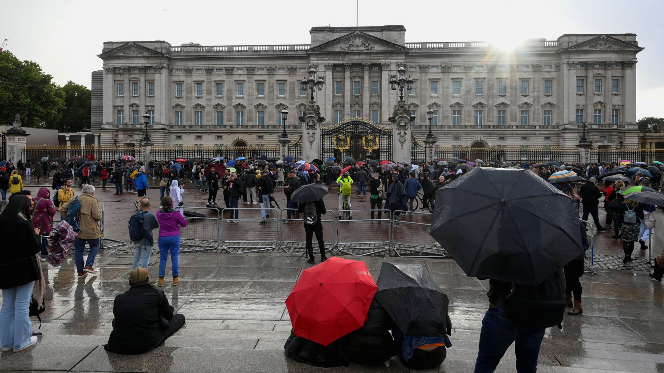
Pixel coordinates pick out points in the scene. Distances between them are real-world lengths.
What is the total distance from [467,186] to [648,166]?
92.6ft

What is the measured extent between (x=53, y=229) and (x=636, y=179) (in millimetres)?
16564

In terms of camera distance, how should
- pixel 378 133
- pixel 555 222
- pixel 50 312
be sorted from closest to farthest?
pixel 555 222, pixel 50 312, pixel 378 133

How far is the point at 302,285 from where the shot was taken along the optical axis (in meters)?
4.96

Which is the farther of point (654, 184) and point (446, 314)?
point (654, 184)

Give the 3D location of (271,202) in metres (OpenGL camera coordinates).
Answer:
(-2.38, -0.62, -18.28)

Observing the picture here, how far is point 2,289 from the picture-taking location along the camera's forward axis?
5223mm

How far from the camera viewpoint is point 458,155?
47.8 m

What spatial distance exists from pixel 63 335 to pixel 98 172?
3402 centimetres

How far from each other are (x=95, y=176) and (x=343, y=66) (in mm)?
34727

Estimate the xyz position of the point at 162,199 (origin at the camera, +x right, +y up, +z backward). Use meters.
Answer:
(-3.06, -0.24, -8.34)

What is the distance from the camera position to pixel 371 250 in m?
11.1

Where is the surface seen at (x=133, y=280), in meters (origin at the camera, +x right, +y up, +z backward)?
(-2.32, -1.10, -5.41)

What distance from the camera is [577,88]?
5938 cm

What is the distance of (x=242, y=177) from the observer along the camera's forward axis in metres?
17.9

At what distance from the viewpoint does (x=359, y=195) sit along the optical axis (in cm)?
2320

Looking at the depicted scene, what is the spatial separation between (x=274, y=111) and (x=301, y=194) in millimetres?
55166

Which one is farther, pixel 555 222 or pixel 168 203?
pixel 168 203

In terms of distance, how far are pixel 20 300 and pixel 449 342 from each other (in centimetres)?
492

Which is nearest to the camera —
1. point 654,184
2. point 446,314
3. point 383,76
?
point 446,314

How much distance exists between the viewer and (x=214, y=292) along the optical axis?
7.83 metres

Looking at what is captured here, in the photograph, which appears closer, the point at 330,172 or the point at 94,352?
the point at 94,352

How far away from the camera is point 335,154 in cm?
3341
